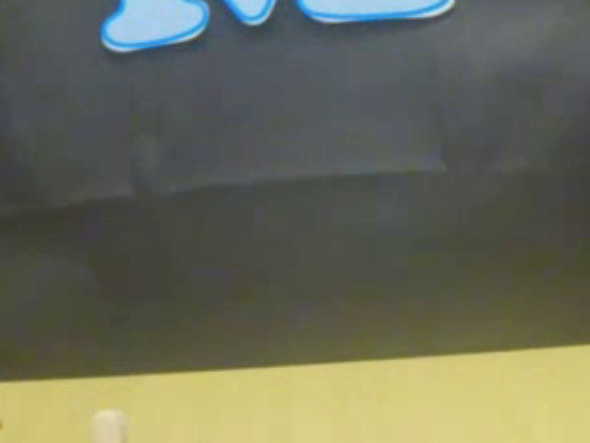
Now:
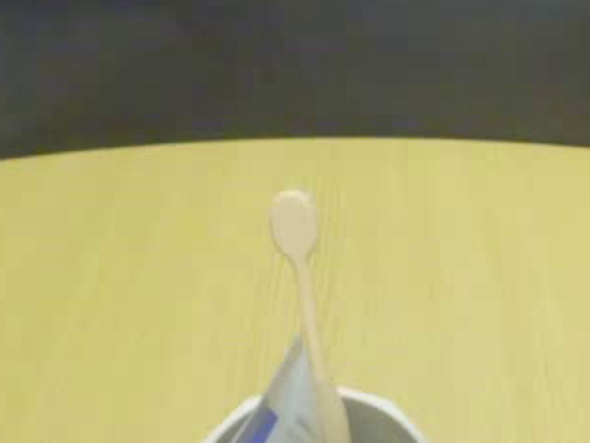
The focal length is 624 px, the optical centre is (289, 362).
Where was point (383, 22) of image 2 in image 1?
[255, 262]
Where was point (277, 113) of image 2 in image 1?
[174, 345]
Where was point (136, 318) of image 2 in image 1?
out of view
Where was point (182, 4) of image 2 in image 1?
[94, 250]
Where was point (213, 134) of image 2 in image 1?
[123, 364]
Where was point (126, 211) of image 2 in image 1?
[43, 429]
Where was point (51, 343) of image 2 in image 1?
out of view
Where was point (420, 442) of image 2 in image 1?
out of view
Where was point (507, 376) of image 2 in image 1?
out of view
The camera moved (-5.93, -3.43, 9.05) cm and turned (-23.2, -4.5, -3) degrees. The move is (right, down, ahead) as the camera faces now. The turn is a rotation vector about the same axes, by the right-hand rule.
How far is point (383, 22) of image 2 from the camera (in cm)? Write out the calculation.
Match in image 1: (255, 262)
Lens distortion: too large to triangulate
Estimated depth: about 47.9 cm
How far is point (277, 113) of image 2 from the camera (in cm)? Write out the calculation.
Match in image 1: (174, 345)
Lens distortion: too large to triangulate
Estimated depth: about 57.5 cm
